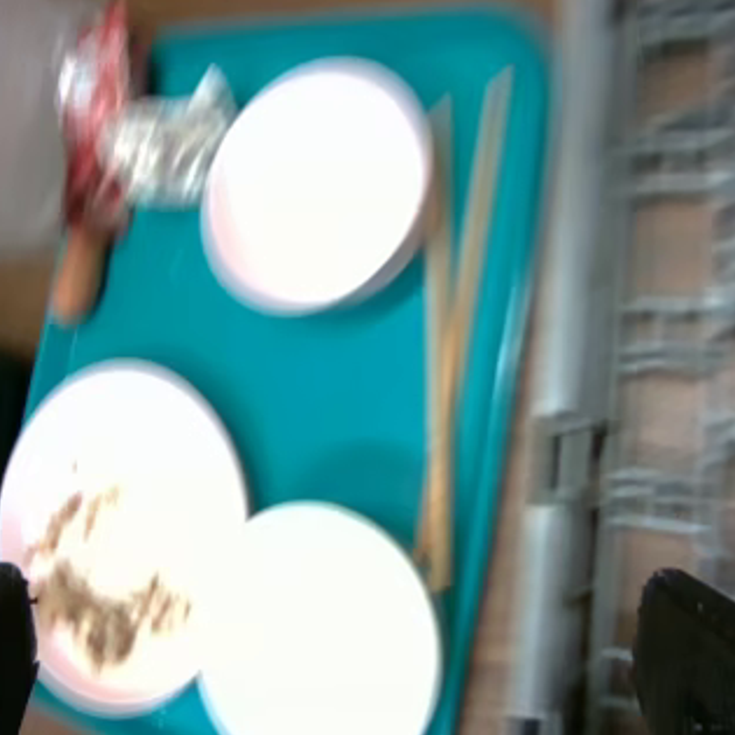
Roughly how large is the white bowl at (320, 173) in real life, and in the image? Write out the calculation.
Real size ~ 12.5 cm
Opposite edges: (317, 61), (317, 309)
Size in pixels = 309 - 61 = 248 px
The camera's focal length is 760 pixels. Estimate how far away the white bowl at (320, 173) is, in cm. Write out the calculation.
Distance from the camera = focal length * real size / size in pixels = 760 * 12.5 / 248 = 38.3 cm
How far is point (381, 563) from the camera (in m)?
0.32
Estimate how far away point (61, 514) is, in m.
0.46
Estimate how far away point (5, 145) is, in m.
0.46
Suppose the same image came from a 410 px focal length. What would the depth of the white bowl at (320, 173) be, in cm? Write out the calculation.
Distance from the camera = focal length * real size / size in pixels = 410 * 12.5 / 248 = 20.7 cm
